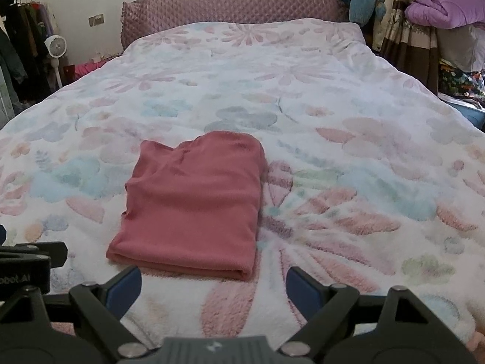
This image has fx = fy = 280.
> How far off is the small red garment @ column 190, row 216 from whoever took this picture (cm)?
approximately 35.4 cm
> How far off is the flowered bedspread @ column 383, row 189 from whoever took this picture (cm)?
approximately 39.3 cm
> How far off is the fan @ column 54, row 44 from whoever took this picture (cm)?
approximately 190.2 cm
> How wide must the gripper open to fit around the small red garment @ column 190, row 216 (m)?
approximately 0.186 m
